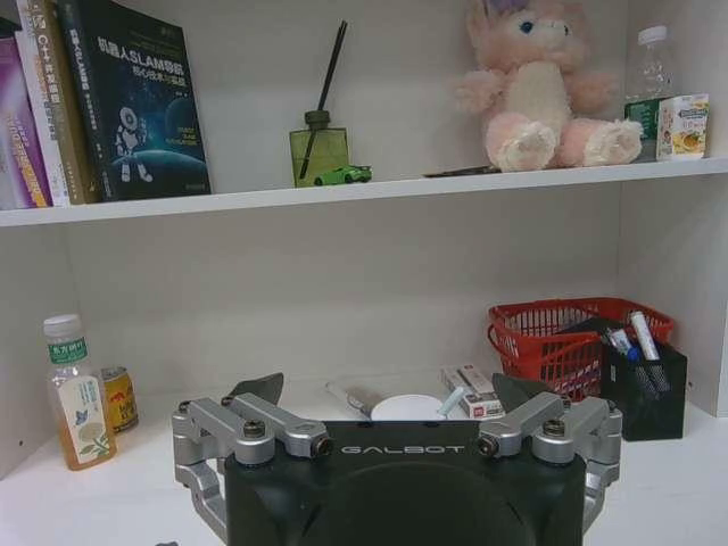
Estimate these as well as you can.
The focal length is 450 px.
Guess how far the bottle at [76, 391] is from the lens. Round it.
About 57 cm.
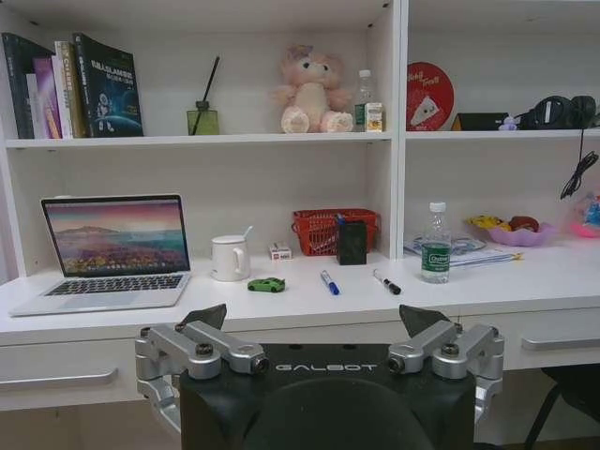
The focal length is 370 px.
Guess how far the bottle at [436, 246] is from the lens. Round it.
About 78 cm.
